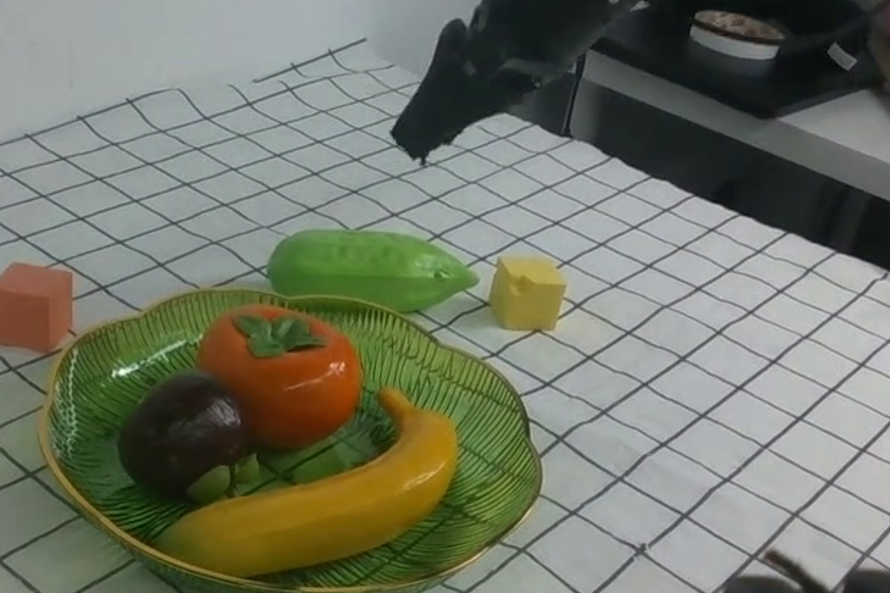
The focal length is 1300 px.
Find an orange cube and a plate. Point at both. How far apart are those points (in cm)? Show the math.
Orange cube: pixel (32, 292), depth ≈ 71.7 cm
Plate: pixel (134, 350), depth ≈ 70.7 cm
Offset in the image plane ≈ 6.6 cm
Depth offset = 71.7 - 70.7 = 1.0 cm
Total distance = √(offset in the image plane² + depth offset²) = √(6.6² + 1.0²) = 6.7 cm
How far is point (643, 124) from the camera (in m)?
1.41
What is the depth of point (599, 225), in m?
0.97
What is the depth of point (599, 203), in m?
1.00
